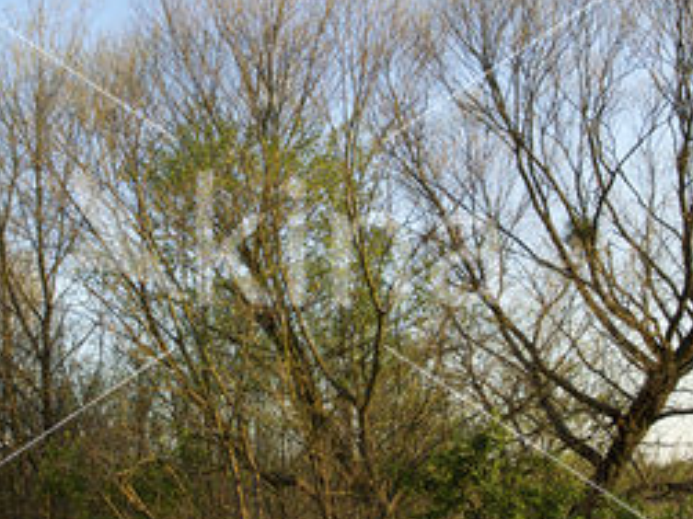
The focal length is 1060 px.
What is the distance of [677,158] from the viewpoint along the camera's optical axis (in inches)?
754

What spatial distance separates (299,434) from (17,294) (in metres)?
8.18

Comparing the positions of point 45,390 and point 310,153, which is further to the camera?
point 45,390

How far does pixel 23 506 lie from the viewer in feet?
58.0

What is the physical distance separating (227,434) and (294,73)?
4154mm

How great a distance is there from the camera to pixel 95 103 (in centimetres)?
1293

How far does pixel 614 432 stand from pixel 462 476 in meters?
6.40

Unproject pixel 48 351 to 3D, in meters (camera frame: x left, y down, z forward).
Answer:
(4.96, 1.54, 17.41)

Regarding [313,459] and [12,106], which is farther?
[12,106]

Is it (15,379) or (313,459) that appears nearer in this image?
(313,459)

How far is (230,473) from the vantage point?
11708 mm

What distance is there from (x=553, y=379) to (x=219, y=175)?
596cm

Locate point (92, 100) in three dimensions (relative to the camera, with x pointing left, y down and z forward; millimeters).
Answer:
(3189, -1989, 13110)

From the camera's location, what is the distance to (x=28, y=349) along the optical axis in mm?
18096

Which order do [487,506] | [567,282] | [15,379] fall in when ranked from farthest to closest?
[15,379]
[567,282]
[487,506]

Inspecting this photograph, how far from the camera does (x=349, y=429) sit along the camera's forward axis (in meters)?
11.8

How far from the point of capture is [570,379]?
1623 centimetres

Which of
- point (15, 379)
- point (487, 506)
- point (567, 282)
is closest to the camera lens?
point (487, 506)

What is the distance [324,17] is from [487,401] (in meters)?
4.84

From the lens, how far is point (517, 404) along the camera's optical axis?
12930 mm

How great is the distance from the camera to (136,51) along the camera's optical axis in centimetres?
1317

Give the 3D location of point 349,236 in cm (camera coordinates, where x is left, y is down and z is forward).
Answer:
(-2, -26, 1147)

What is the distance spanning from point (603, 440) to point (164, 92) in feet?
27.6
